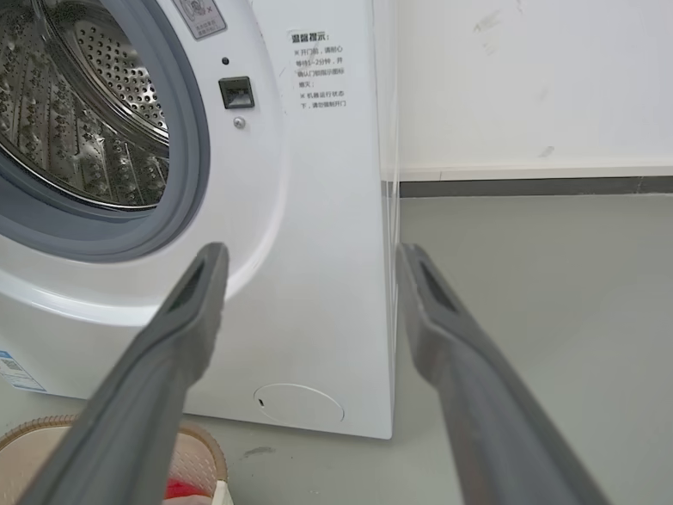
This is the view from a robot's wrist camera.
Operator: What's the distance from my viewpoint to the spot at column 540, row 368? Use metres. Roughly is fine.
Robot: Relative to the camera, the spot at column 540, row 368 sits at a depth of 0.65 metres.
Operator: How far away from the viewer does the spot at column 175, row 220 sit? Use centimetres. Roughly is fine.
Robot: The depth of the spot at column 175, row 220 is 38 centimetres.
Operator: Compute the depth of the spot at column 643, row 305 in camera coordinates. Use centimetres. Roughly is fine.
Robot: The estimated depth of the spot at column 643, row 305 from the camera is 71 centimetres.
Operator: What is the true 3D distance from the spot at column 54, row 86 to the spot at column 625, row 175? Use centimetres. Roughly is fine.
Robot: Measured in 3D, the distance from the spot at column 54, row 86 to the spot at column 625, row 175 is 108 centimetres.
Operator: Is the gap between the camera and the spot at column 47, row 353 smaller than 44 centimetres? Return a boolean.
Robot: False
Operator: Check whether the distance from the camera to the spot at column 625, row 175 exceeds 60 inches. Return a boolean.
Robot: False
